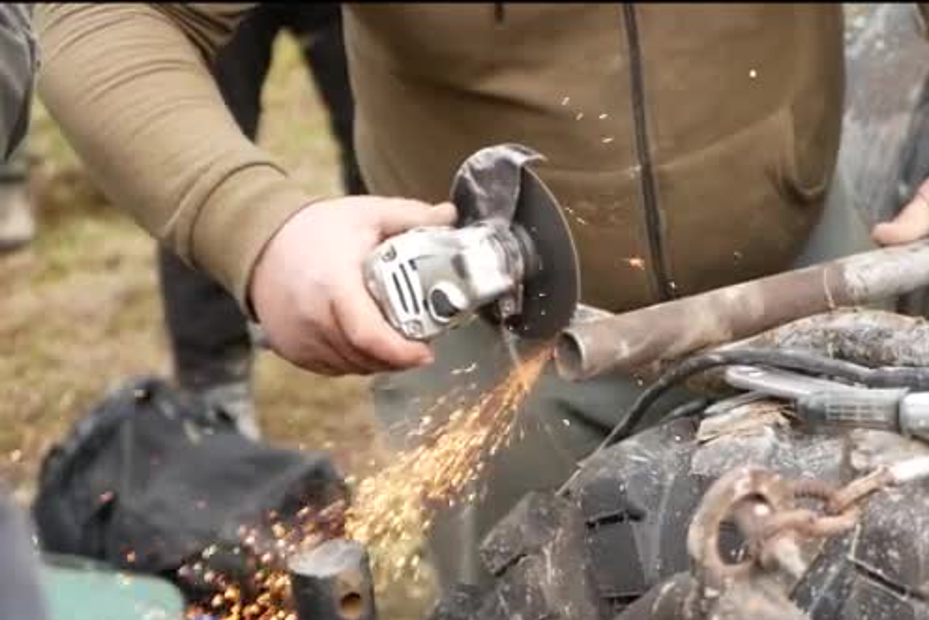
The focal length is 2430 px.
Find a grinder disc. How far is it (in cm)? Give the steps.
Pixel: (540, 223)
Edges: (489, 147), (560, 328)
Size in pixels = sqrt((560 - 489)^2 + (328 - 147)^2) = 194 px
True size: about 12.9 cm
Distance from the camera = focal length * true size / size in pixels = 2430 * 12.9 / 194 = 161.6 cm
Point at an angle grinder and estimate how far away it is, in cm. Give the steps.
Pixel: (482, 257)
Edges: (383, 310), (562, 214)
Size in pixels = sqrt((562 - 383)^2 + (310 - 214)^2) = 203 px
True size: about 13.4 cm
Distance from the camera = focal length * true size / size in pixels = 2430 * 13.4 / 203 = 160.4 cm
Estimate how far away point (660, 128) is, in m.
1.952
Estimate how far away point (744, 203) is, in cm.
200.6
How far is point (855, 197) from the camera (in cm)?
225.1
